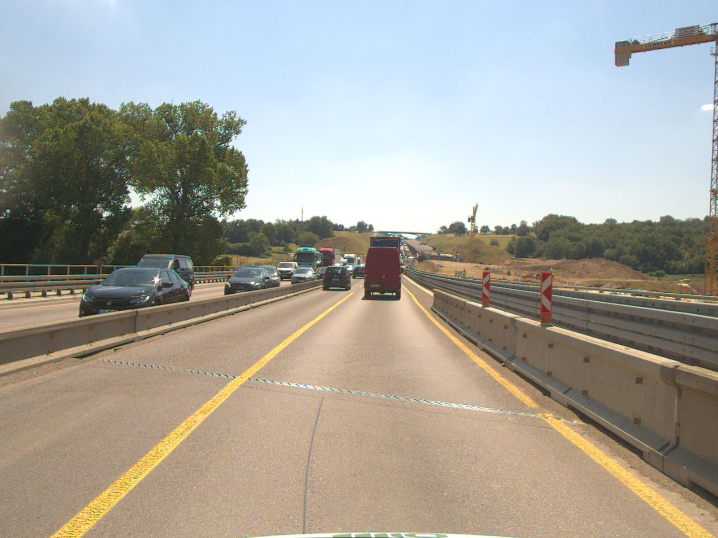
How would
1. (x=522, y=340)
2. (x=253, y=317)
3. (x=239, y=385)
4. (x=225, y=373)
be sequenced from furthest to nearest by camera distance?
(x=253, y=317) > (x=522, y=340) > (x=225, y=373) > (x=239, y=385)

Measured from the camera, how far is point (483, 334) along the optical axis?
15.0 metres

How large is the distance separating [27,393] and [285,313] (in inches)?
651

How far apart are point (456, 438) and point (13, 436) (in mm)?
3938

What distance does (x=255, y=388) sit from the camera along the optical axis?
9.06 metres

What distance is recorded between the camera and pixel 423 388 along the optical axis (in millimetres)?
9608

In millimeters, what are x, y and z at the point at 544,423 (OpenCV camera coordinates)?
(1886, 1504, 7401)

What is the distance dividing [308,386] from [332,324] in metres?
10.5

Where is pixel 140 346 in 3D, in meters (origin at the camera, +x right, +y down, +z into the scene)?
(-4.10, 1.39, 13.59)

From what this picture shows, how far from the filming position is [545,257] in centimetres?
991

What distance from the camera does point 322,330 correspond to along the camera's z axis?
719 inches

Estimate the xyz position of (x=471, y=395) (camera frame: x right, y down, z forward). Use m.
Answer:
(1.38, 1.47, 8.89)

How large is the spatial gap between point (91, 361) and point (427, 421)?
6239 millimetres

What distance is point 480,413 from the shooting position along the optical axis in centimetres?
789

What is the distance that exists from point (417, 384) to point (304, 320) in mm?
11899

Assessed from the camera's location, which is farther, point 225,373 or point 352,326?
point 352,326

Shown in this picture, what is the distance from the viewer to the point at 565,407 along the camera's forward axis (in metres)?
8.21

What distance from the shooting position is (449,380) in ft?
33.7

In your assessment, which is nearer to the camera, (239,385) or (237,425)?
(237,425)

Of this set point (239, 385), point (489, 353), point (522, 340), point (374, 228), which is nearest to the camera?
point (239, 385)

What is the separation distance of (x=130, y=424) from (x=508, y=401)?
4.35 m

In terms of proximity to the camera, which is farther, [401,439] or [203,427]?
[203,427]

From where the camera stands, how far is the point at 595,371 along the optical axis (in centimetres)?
781
